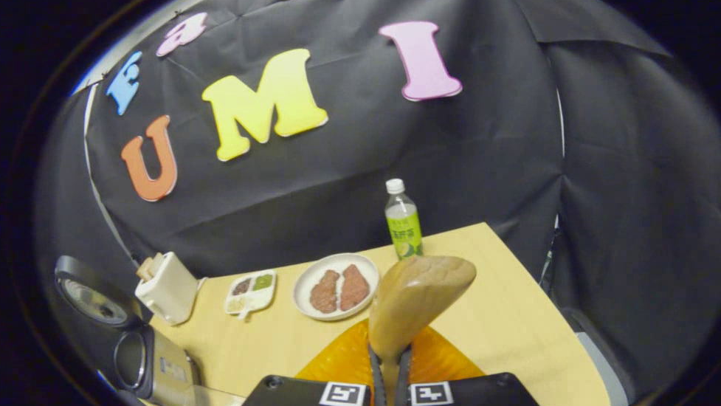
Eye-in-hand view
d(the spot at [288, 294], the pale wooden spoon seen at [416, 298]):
52.0cm
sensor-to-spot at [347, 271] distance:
51.7cm
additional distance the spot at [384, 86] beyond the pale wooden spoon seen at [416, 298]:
52.2cm
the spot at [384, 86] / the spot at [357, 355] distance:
68.9cm
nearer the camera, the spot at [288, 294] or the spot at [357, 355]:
the spot at [357, 355]
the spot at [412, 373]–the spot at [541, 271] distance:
112.4cm
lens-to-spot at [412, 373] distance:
7.3cm
